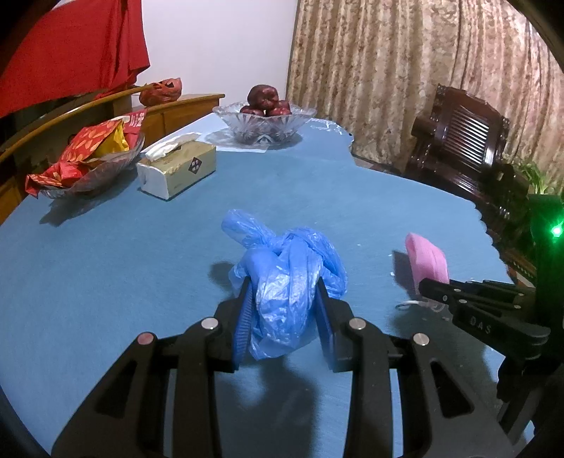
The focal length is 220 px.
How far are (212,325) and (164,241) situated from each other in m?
0.199

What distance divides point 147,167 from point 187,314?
235mm

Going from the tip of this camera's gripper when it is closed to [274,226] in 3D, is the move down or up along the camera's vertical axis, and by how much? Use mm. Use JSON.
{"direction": "up", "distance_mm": 41}

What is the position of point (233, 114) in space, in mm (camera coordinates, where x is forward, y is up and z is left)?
(431, 264, 114)

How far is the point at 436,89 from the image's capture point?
1122mm

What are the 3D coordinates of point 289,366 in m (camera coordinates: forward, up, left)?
(0.141, -0.102, -0.004)

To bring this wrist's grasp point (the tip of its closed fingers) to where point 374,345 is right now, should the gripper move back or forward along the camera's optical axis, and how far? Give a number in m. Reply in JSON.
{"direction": "back", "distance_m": 0.070}

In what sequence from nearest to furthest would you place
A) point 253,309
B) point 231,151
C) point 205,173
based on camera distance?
point 253,309, point 205,173, point 231,151

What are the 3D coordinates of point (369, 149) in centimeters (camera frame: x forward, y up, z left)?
(195.2, 82.6, -85.8)

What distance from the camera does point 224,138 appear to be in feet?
1.772

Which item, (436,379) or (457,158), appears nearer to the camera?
(436,379)

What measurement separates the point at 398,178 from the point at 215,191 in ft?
1.130

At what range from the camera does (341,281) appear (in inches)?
5.12

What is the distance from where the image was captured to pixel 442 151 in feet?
4.199

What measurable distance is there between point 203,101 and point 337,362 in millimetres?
1366

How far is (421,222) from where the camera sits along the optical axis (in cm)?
29.9

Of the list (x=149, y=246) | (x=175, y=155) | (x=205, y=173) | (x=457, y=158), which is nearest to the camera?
(x=149, y=246)

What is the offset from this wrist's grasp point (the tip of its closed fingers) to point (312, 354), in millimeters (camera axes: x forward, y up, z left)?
(19, -62, -23)

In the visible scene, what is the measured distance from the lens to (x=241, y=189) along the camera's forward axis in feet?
1.077

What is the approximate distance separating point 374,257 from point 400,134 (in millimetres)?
1994

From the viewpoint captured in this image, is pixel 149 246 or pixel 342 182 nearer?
pixel 149 246

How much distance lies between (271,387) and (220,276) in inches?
4.56

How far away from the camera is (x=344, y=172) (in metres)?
0.394

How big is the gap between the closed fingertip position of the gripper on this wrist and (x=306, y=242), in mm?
31

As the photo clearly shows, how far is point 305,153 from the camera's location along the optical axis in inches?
19.14

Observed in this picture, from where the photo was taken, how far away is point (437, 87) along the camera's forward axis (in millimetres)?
1093

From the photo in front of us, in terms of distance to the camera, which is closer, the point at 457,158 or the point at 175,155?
the point at 175,155
